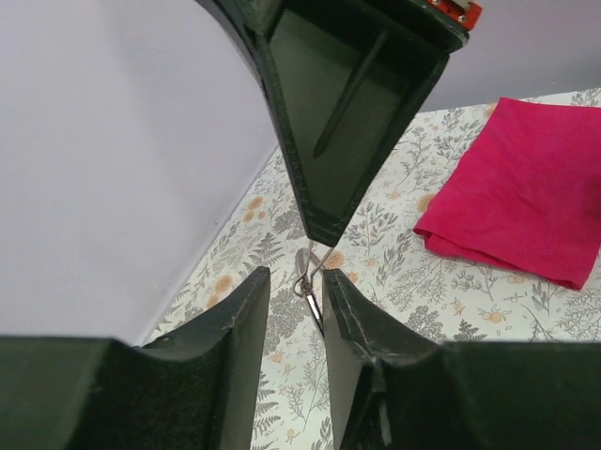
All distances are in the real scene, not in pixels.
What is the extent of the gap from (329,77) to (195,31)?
806 millimetres

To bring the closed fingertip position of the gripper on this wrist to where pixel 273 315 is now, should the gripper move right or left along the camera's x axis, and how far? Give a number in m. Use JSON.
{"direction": "left", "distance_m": 0.044}

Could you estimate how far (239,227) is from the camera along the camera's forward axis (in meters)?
0.817

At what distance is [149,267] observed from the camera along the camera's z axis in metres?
0.755

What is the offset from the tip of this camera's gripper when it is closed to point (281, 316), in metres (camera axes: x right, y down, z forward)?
(-0.031, 0.122, 0.443)

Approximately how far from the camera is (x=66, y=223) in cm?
63.2

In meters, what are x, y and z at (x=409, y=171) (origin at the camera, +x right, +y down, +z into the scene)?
(0.193, -0.106, 0.658)

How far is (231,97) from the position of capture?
2.885 feet

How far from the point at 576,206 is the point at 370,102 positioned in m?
0.440

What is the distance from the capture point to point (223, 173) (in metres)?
0.880

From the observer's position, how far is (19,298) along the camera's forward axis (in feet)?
1.930

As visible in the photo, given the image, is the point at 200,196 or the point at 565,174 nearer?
the point at 565,174

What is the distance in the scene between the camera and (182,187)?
79.9cm

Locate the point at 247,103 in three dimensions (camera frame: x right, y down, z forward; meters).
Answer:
(-0.140, -0.319, 0.918)

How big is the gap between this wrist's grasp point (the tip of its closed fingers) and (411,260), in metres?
0.420

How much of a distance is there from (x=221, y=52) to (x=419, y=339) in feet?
2.998

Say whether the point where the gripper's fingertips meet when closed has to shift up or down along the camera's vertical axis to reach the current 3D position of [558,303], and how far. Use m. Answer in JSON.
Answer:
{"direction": "down", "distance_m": 0.063}

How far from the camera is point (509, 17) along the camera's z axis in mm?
590

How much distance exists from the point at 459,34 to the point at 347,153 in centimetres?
5.1

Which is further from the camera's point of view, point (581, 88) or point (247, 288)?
point (581, 88)

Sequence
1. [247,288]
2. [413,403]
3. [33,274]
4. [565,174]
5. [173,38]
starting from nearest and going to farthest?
[413,403] → [247,288] → [565,174] → [33,274] → [173,38]

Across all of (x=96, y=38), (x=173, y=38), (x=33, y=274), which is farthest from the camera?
(x=173, y=38)

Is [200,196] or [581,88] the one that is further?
[200,196]

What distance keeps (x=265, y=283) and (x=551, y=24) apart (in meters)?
0.698

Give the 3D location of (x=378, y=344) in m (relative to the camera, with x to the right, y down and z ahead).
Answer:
(0.015, 0.023, 0.073)

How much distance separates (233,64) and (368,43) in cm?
84.6

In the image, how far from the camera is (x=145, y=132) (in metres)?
0.727
